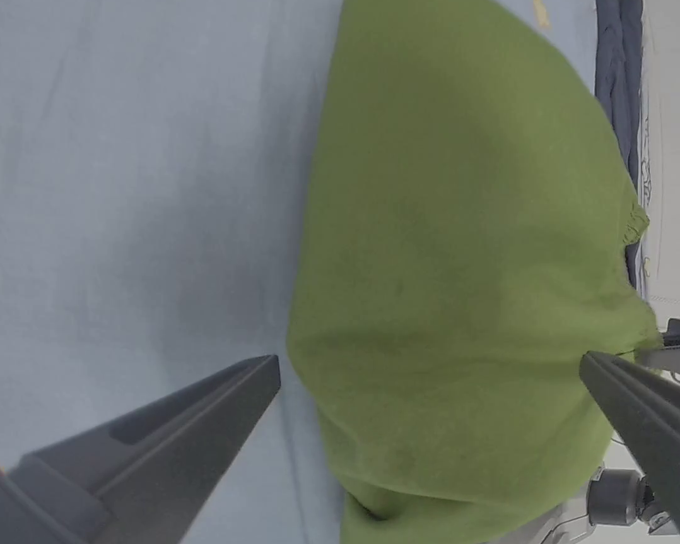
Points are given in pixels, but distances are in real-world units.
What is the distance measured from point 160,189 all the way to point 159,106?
0.023 m

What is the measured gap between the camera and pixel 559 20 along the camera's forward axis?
203 millimetres

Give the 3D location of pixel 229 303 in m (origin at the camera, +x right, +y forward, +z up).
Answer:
(-0.035, 0.107, -0.011)

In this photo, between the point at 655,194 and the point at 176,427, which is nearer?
the point at 176,427

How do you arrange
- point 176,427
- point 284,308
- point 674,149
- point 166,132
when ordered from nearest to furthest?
point 176,427 < point 166,132 < point 284,308 < point 674,149

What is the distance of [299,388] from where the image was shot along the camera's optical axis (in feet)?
0.416

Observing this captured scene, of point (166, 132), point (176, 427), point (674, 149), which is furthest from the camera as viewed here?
point (674, 149)

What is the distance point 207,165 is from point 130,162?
0.89 inches

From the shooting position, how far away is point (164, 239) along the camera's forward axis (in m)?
0.093

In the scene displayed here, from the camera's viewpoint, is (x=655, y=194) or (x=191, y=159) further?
(x=655, y=194)

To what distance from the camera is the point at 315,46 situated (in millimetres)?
103

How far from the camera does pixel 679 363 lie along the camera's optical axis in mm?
137

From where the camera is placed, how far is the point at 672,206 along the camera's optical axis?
503mm

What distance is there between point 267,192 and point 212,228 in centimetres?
2.1

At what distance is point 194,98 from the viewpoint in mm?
88

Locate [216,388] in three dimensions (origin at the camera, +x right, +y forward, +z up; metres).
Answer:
(-0.031, 0.081, -0.029)

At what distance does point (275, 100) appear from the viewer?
0.331 feet

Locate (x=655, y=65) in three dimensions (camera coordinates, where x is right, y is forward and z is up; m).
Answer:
(0.806, 0.469, 0.516)

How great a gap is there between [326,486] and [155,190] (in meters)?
0.136

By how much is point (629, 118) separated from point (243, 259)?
61.2cm

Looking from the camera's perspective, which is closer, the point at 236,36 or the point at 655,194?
the point at 236,36

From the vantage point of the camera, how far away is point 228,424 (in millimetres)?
80
